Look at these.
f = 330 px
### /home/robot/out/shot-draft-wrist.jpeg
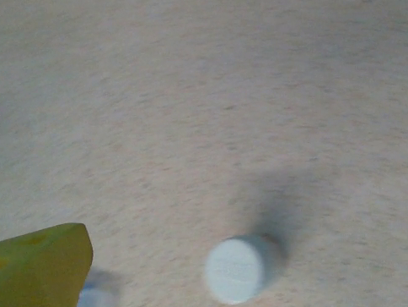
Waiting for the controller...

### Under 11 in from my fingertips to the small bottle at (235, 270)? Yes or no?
Yes

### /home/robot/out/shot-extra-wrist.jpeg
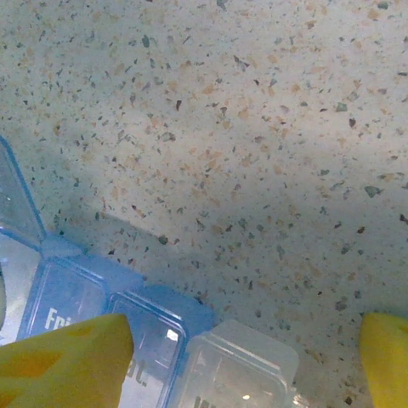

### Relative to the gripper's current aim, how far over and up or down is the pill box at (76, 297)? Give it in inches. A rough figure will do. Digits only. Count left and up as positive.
(2, 0)

